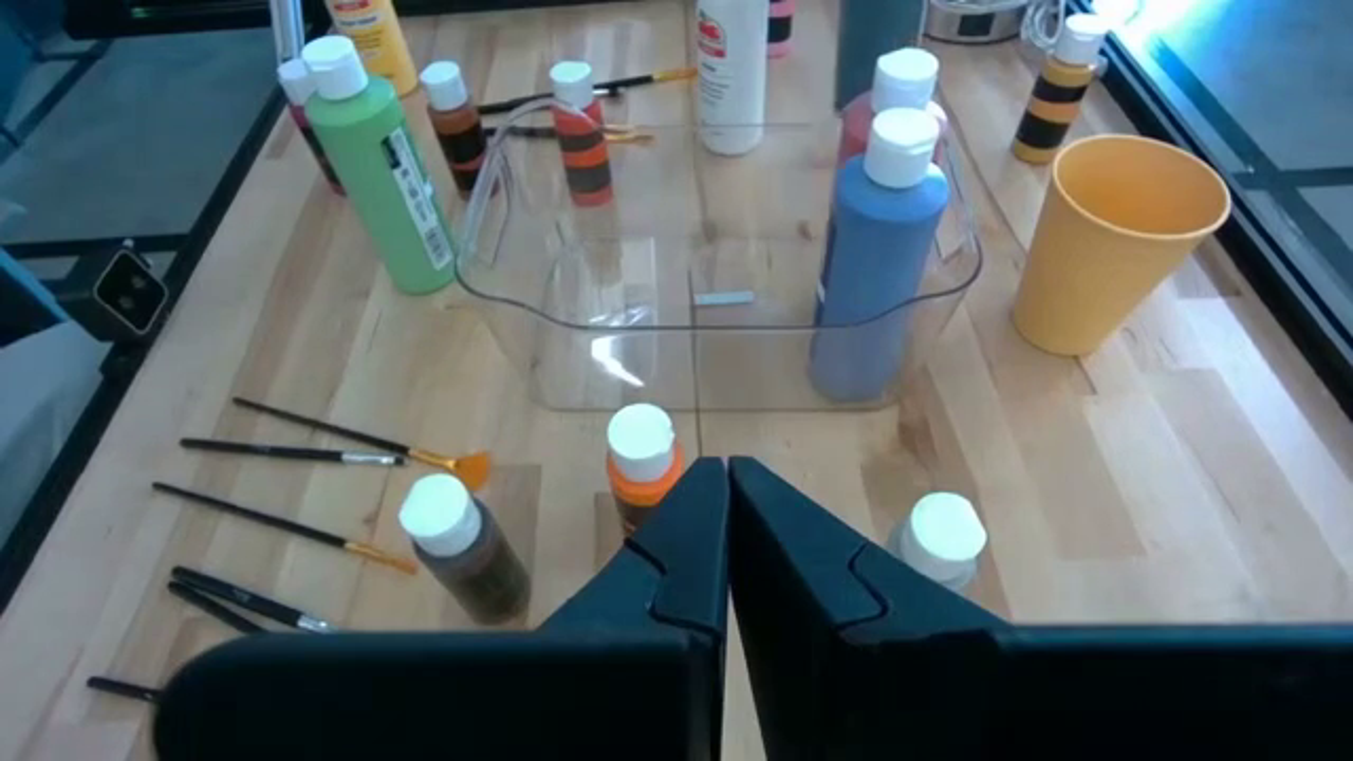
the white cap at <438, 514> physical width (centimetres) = 3.2
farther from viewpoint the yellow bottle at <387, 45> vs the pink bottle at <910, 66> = yellow bottle
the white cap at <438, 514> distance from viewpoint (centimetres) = 26.2
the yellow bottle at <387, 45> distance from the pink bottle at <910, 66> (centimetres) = 48.3
